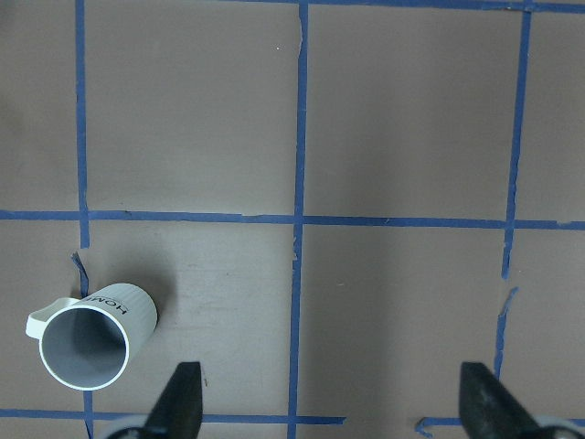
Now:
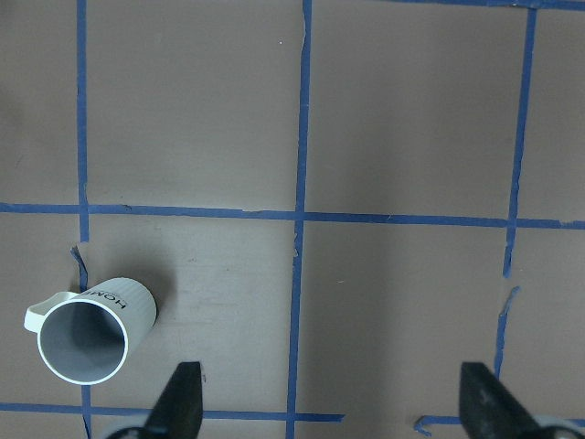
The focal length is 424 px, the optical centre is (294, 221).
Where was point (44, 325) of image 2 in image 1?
[45, 331]
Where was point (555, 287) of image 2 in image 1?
[553, 288]
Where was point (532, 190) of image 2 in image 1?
[529, 191]
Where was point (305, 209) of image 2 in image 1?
[304, 213]
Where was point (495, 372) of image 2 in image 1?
[495, 373]
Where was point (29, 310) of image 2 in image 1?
[31, 317]
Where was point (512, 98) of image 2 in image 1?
[508, 100]
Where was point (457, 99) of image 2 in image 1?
[453, 102]
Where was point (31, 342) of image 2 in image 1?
[33, 348]
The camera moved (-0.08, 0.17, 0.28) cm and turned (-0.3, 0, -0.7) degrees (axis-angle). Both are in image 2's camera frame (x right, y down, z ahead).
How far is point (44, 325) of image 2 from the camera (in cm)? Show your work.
Match in image 1: (45, 331)
Lens distortion: small
With the camera's turn undone = (45, 331) rotated by (0.3, 0, 0.7) degrees = (44, 326)
Disparity in y = 326 - 325 = 1 px, too small to triangulate
Estimated depth ≈ 39.4 cm
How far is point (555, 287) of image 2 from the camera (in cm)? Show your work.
Match in image 1: (553, 288)
Lens distortion: small
With the camera's turn undone = (553, 288) rotated by (0.3, 0, 0.7) degrees = (552, 289)
Disparity in x = 552 - 555 = -3 px, too small to triangulate
Estimated depth ≈ 48.8 cm
